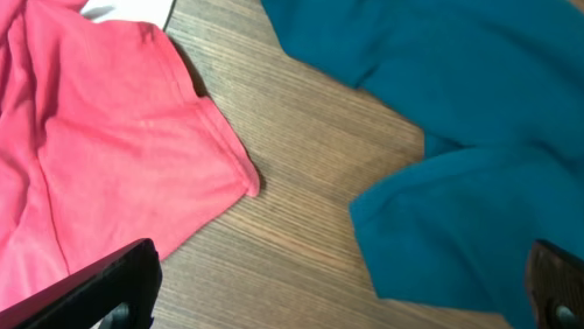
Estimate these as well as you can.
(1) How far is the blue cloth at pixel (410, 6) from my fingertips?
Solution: 9.5 inches
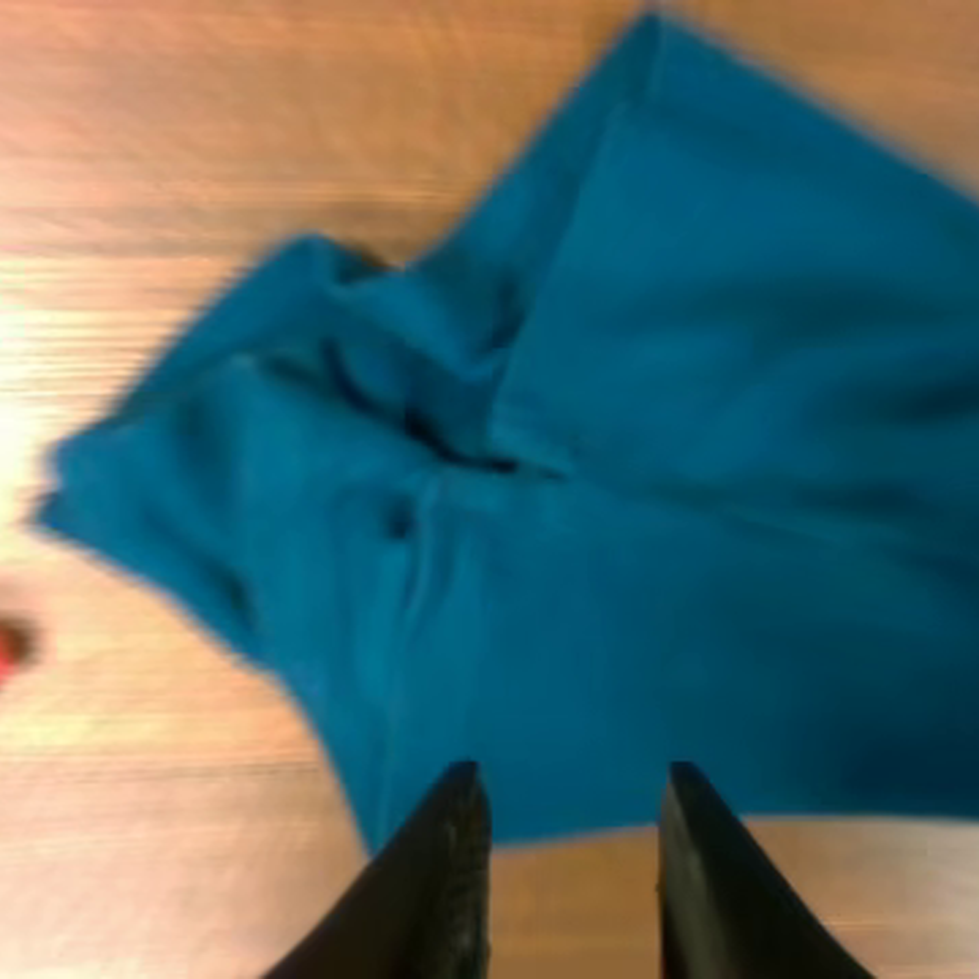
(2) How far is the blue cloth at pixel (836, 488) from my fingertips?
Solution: 7.6 inches
